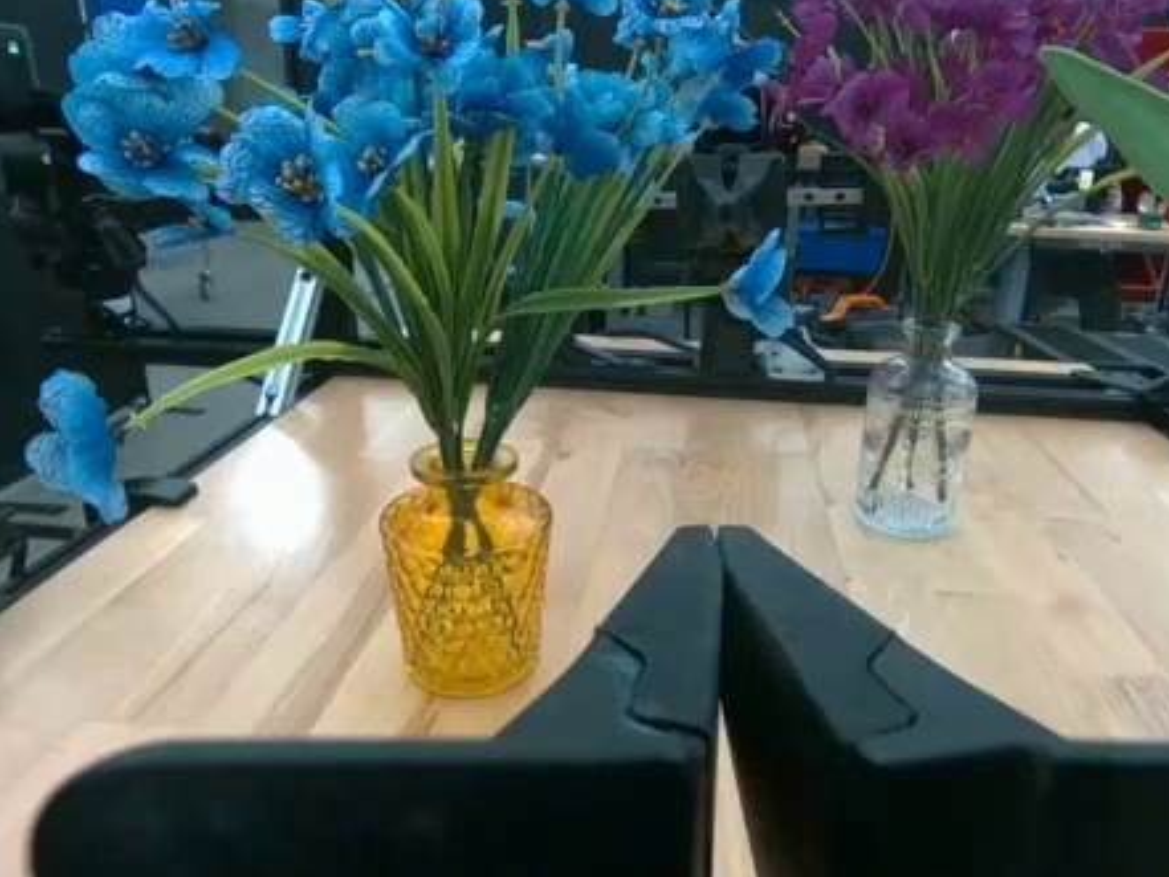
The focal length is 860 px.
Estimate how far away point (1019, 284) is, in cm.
312.6
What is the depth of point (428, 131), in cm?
23.0
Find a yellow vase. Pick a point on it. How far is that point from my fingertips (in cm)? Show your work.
Where the fingertips would meet: at (721, 557), depth: about 10.9 cm
Yellow vase: at (465, 528), depth: about 34.6 cm
Forward = object depth - fingertip depth = 34.6 - 10.9 = 23.7 cm
Right of the fingertips: about -8.0 cm
Down from the fingertips: about 2.9 cm
Straight-line distance = sqrt(forward^2 + right^2 + down^2) = sqrt(23.7^2 + (-8.0)^2 + 2.9^2) = 25.2 cm
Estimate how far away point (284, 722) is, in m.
0.347
